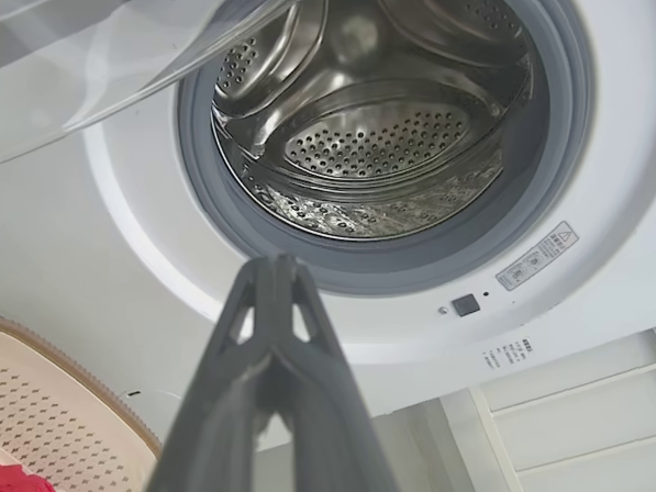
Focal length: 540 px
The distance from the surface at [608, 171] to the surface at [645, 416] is 1741 mm.
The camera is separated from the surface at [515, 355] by 577 mm.
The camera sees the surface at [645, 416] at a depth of 1879 mm.
